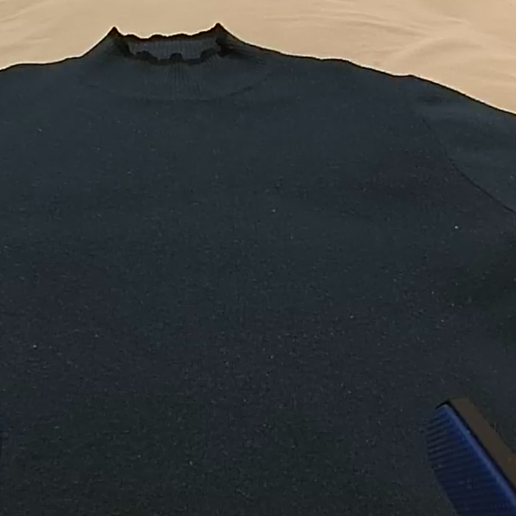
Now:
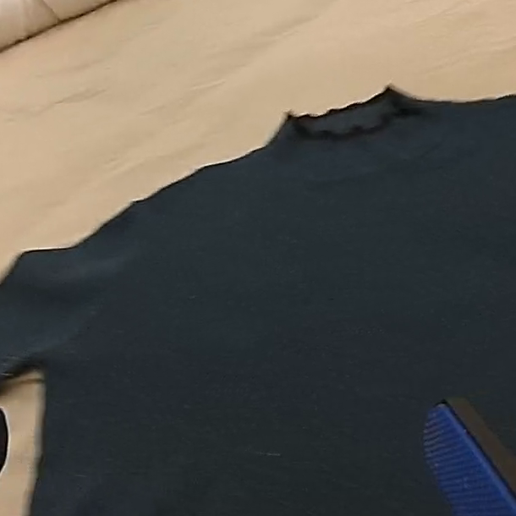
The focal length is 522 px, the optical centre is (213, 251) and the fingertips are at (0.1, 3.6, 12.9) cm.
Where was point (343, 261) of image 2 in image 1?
[134, 173]
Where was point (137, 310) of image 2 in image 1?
out of view
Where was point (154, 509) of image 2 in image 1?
out of view
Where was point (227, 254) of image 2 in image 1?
[22, 148]
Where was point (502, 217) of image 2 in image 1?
[300, 162]
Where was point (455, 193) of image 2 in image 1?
[258, 131]
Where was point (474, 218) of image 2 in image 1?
[271, 157]
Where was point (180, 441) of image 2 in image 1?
out of view
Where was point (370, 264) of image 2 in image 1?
[160, 180]
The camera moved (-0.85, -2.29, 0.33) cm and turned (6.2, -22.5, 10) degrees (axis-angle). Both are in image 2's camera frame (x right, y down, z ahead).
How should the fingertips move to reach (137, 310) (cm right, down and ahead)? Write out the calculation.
In image 1: out of view, so can't triangulate
Estimated depth ≈ 37.2 cm
Right of the camera = (x − centre x) × depth ÷ focal length = (137 − 213) × 37.2 ÷ 522 = -5.4 cm
Down from the camera = (y − centre y) × depth ÷ focal length = (310 − 251) × 37.2 ÷ 522 = 4.2 cm
From the fingertips = (right, down, depth) − fingertips = (-5.4, 4.2, 37.2) − (0.1, 3.6, 12.9) = (-5.5, 0.6, 24.3) cm
Between the fingers? no
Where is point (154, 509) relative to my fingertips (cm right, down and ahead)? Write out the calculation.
In image 1: out of view, so can't triangulate
Estimated depth ≈ 25.9 cm
Right of the camera ≈ -3.2 cm
Down from the camera ≈ 14.1 cm
From the fingertips = (right, down, depth) − fingertips = (-3.2, 14.1, 25.9) − (0.1, 3.6, 12.9) = (-3.3, 10.5, 13.0) cm
Between the fingers? no
